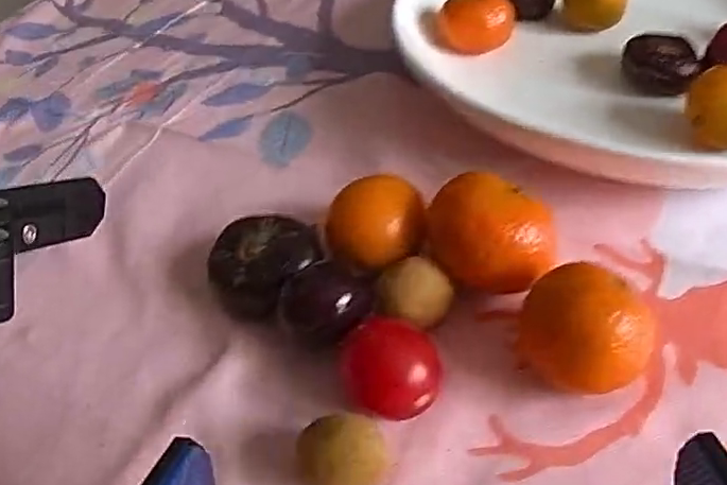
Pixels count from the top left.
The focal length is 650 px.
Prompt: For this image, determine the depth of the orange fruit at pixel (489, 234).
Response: 205 mm

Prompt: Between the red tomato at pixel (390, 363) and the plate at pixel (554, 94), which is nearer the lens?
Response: The red tomato

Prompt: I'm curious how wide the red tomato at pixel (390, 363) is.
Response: 30 mm

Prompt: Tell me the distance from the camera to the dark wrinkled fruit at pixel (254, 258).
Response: 217 mm

